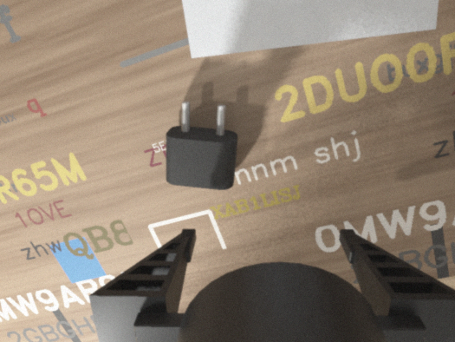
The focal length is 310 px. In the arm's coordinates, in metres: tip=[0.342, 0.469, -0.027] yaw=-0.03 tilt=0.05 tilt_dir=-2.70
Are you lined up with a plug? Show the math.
Plug: at (201, 154)
Going straight down, the gripper lands at: (266, 202)
Gap right in the picture: about -0.035 m
Gap up in the picture: about 0.041 m
Picture right, in the arm's axes = (cos(yaw), sin(yaw)) = (cos(-0.03), sin(-0.03)) = (1.000, -0.030)
Picture up, in the arm's axes = (-sin(yaw), cos(yaw)) = (0.030, 1.000)
Move = gap right * picture right + gap up * picture up = -0.035 * (1.000, -0.030) + 0.041 * (0.030, 1.000) = (-0.034, 0.042) m
New position = tip + move = (0.342, 0.469) + (-0.034, 0.042) = (0.308, 0.511) m
Length of the move = sqrt((-0.034)^2 + 0.042^2) = 0.054 m
Lined up (within 0.02 m)? 0.054 >= 0.02, so no
